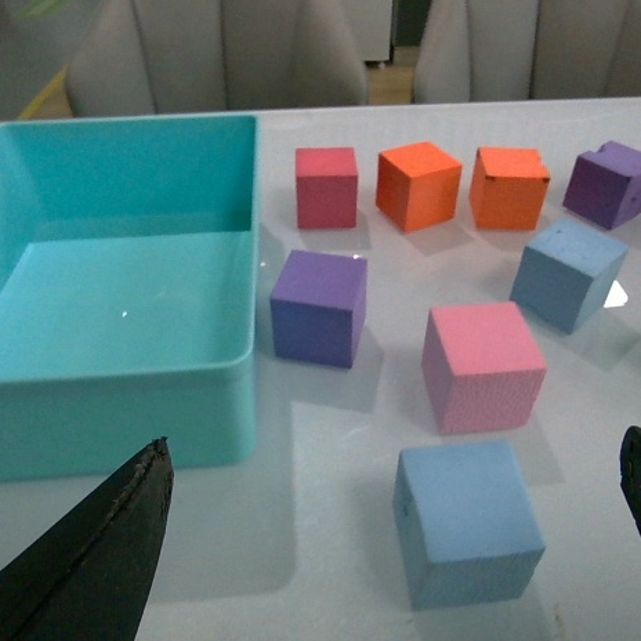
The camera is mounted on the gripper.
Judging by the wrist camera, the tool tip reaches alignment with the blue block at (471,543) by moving down.
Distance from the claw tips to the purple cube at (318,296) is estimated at 27.6 centimeters.
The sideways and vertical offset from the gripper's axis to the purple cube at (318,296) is 1.7 centimeters to the left and 10.5 centimeters down.
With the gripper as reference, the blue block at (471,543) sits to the right.
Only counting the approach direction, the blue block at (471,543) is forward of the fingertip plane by 8.7 centimeters.
